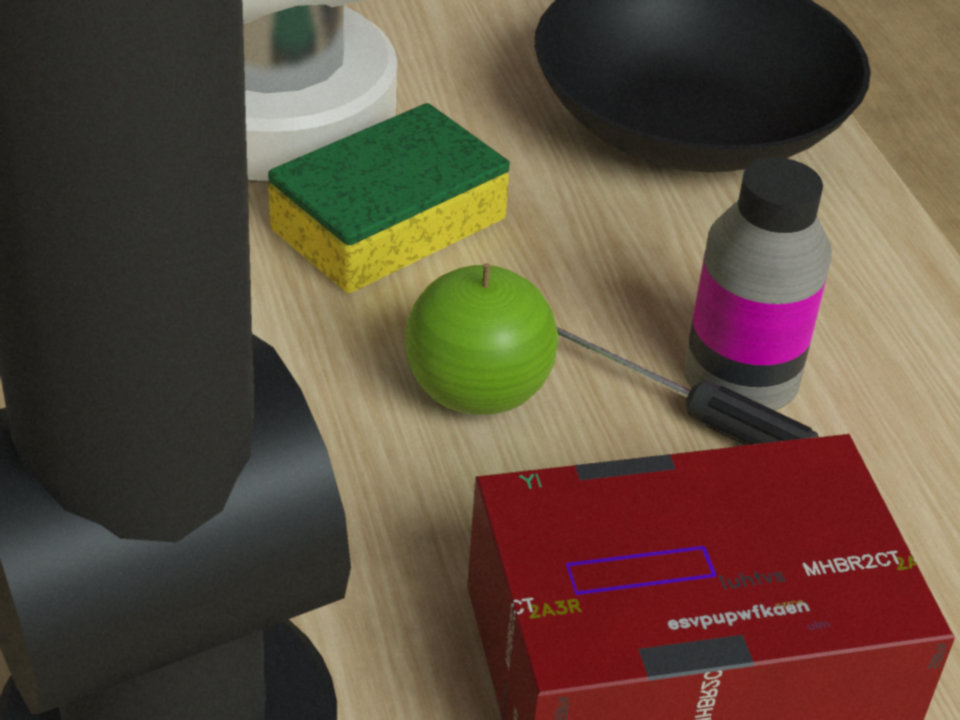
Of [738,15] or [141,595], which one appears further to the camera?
[738,15]

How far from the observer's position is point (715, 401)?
66.9 cm

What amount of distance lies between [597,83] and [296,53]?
16.1 cm

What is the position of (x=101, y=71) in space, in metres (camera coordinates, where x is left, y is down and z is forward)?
(0.073, -0.056, 0.331)

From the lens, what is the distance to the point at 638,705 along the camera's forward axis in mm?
523

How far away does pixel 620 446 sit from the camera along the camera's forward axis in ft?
2.20

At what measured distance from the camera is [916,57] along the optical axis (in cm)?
203.9

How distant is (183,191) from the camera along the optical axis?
1.182 feet

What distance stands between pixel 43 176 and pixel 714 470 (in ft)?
0.97

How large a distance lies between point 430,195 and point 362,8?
0.692 ft

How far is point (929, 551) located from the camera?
25.13 inches

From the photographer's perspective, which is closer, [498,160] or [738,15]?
[498,160]

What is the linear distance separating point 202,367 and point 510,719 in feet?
0.69

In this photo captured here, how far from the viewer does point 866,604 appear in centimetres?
54.1

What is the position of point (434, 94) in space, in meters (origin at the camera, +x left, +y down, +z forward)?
(0.022, -0.131, 0.846)

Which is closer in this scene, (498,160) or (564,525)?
(564,525)

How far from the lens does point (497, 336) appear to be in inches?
25.29
